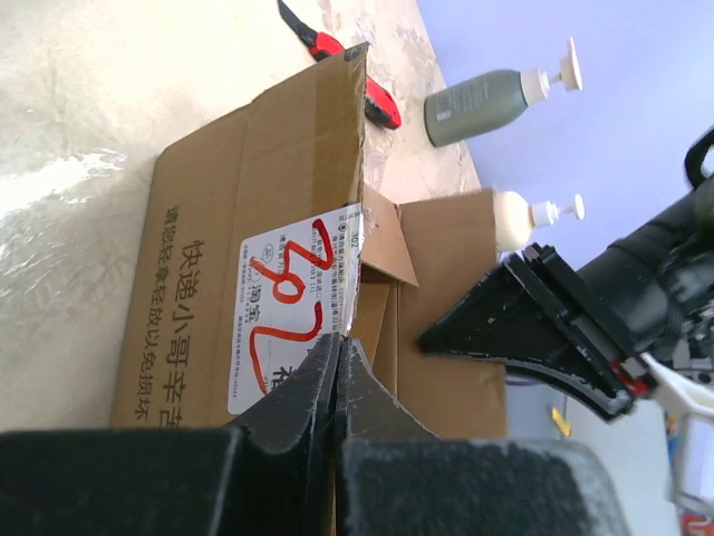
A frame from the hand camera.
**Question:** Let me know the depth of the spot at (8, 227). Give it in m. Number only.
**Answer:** 0.208

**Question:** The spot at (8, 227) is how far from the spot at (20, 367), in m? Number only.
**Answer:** 0.068

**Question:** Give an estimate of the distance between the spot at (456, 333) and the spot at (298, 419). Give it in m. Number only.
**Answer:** 0.203

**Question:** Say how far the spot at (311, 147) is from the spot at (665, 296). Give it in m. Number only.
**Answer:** 0.198

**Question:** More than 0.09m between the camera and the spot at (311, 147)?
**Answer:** Yes

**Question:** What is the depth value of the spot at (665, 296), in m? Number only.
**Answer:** 0.228

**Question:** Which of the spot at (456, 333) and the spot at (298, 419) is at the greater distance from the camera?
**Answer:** spot at (456, 333)

